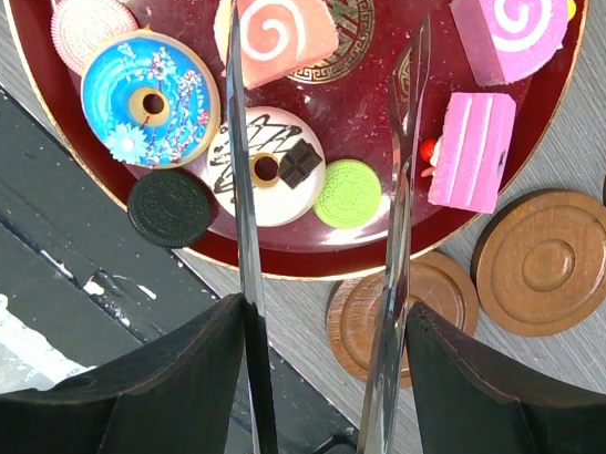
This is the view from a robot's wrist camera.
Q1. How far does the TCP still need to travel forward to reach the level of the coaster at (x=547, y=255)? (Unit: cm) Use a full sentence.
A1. To be level with the coaster at (x=547, y=255), the gripper must still advance 11.6 cm.

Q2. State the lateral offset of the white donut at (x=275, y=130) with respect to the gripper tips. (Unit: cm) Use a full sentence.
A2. The TCP must translate sideways to align with the white donut at (x=275, y=130), by 2.8 cm left.

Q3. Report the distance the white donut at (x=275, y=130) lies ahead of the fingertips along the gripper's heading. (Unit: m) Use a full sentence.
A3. Projected onto the approach axis, the distance from the fingertips to the white donut at (x=275, y=130) comes to 0.117 m.

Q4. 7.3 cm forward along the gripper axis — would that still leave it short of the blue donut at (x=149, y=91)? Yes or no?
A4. Yes.

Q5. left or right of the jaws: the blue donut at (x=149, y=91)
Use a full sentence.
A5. The blue donut at (x=149, y=91) lies to the gripper's left.

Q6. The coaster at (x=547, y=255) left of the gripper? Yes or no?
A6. No.

